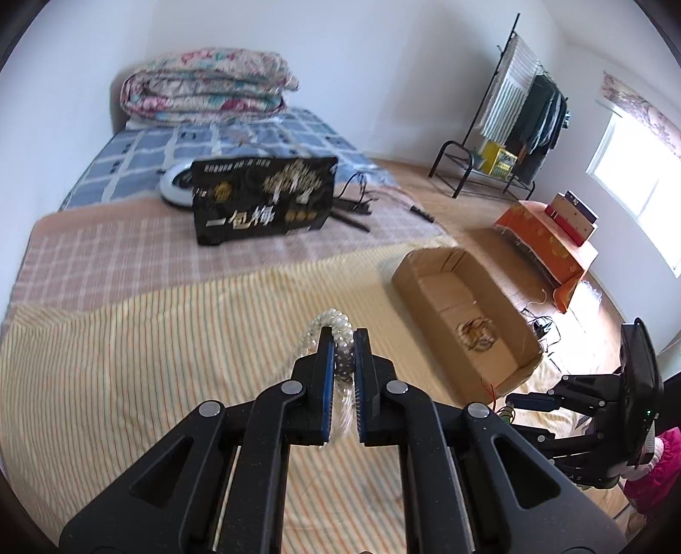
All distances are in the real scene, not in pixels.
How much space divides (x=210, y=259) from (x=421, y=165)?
2197 millimetres

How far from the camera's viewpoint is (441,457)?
0.050 metres

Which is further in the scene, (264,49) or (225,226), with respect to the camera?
(264,49)

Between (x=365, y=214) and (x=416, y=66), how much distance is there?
1638 mm

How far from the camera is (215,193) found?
0.335 metres

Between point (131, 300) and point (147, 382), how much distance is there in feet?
0.394

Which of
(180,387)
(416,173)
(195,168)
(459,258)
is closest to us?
(180,387)

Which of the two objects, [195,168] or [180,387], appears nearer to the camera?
[180,387]

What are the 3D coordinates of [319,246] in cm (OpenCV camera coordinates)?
(-3.6, -5.3, 45.9)

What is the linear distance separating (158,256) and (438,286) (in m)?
0.476

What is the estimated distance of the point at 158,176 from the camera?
49.7cm

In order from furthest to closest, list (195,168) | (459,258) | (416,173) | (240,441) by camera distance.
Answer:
1. (416,173)
2. (459,258)
3. (195,168)
4. (240,441)

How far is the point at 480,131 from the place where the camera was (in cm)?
157.8

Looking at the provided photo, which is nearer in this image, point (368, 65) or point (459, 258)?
point (459, 258)

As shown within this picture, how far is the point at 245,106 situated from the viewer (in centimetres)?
86.4

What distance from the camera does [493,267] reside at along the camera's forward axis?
49.93 inches

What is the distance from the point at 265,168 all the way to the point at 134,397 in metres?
0.347

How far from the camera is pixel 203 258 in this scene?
0.366 m

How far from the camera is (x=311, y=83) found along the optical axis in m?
1.279

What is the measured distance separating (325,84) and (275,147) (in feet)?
3.057

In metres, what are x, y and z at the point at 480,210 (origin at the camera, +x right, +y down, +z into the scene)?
(1.111, -0.522, 1.840)

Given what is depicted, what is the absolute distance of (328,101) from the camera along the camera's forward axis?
1.413 metres

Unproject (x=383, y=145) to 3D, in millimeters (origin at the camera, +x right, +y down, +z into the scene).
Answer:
(331, -1009, 1850)
